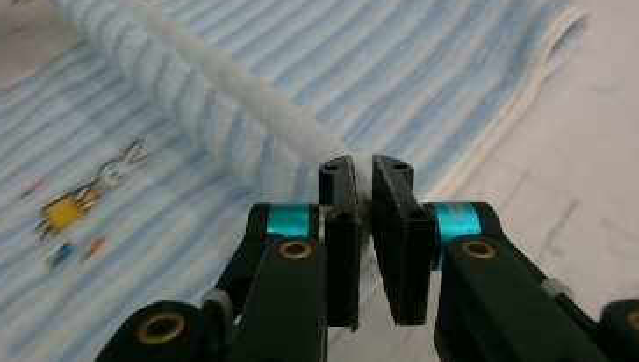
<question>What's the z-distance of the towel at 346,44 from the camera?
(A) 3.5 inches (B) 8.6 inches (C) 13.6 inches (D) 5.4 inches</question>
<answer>B</answer>
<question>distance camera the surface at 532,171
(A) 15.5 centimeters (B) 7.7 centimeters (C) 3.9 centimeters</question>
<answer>A</answer>
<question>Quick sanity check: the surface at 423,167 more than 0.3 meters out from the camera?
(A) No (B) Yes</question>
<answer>A</answer>
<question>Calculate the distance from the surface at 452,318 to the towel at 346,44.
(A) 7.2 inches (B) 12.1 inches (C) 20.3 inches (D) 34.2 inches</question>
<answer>A</answer>
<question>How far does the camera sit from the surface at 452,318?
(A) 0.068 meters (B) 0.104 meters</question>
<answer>A</answer>
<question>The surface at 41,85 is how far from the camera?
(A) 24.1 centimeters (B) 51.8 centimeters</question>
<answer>A</answer>
